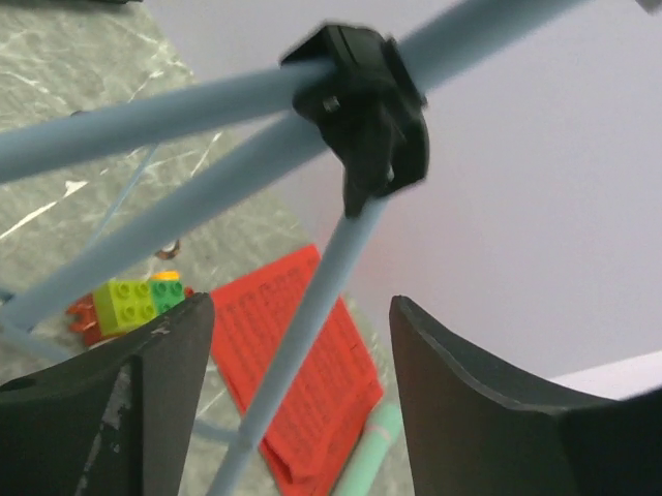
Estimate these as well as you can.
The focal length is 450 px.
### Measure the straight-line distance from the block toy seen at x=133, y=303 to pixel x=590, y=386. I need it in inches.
26.8 inches

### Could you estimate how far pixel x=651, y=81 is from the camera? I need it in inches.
20.0 inches

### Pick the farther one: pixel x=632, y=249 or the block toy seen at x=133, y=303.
pixel x=632, y=249

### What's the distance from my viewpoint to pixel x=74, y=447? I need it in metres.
0.065 metres

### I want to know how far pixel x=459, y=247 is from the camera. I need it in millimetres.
647 millimetres

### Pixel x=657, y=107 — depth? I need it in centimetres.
51.9 centimetres

